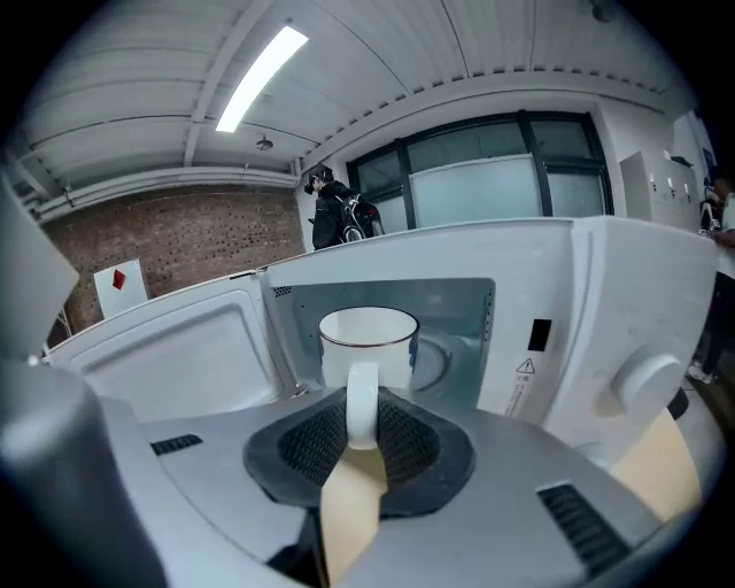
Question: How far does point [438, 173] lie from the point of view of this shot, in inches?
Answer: 74.6 in

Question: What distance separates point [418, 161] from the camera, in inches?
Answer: 79.5 in

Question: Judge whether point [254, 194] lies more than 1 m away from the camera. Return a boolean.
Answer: True

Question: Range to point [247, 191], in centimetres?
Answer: 218.5 cm

